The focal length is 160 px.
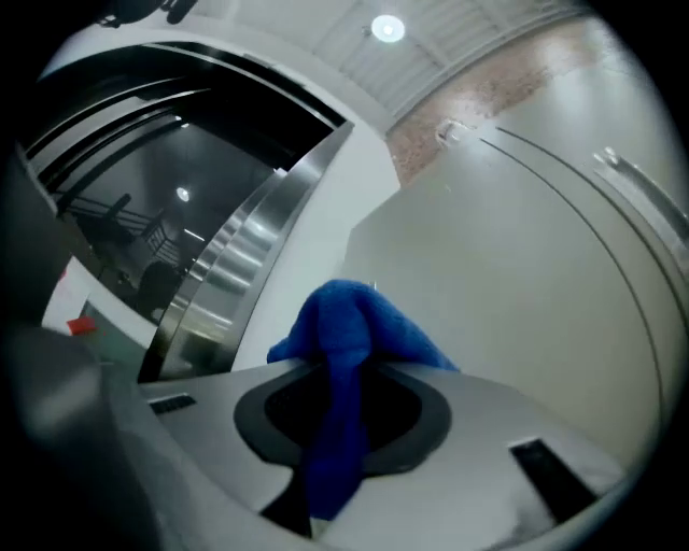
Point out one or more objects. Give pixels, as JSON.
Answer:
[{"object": "door", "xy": [518, 269]}, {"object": "cloth", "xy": [350, 329]}]

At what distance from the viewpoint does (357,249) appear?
0.973 feet

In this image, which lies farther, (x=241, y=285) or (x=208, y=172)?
(x=208, y=172)

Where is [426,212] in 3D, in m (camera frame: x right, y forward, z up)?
(0.106, 0.190, 0.080)

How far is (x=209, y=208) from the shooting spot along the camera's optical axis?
397 millimetres

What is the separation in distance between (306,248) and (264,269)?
0.114m

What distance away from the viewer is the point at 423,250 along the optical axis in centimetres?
17.2

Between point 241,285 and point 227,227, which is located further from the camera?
point 227,227

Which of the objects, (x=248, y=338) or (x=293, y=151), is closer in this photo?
(x=248, y=338)

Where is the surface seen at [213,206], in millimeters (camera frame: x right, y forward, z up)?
(-414, 409, 217)

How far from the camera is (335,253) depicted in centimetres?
38.3

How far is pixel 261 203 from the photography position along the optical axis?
0.264 m

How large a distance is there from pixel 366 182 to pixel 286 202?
21.28 inches

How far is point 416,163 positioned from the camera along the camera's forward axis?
1.113 m

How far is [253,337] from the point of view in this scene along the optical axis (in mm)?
195

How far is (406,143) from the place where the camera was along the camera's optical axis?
1480 millimetres

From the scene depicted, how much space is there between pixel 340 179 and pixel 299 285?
45.9cm

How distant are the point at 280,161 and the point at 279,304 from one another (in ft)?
2.530
